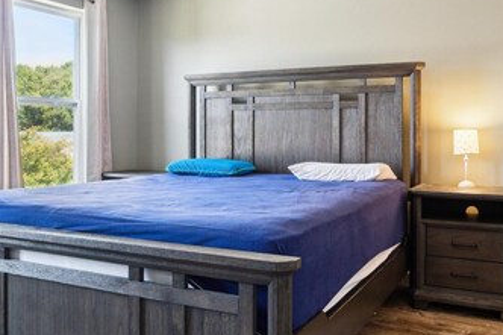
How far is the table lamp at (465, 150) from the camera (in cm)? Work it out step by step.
Opposite edges: (466, 128), (466, 188)
Physical size ≈ 39.5 cm
Size in pixels = 188 - 128 = 60 px
Focal length ≈ 480 px
Depth = focal length · physical size / size in pixels = 480 · 39.5 / 60 = 316.0 cm
